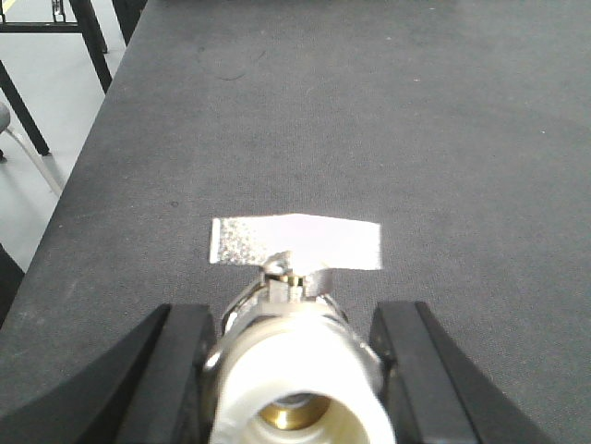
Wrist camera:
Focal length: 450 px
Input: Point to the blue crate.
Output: I can't see the blue crate here.
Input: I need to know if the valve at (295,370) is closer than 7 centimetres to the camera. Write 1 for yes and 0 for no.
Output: 0
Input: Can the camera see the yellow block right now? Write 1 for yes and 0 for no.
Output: 0
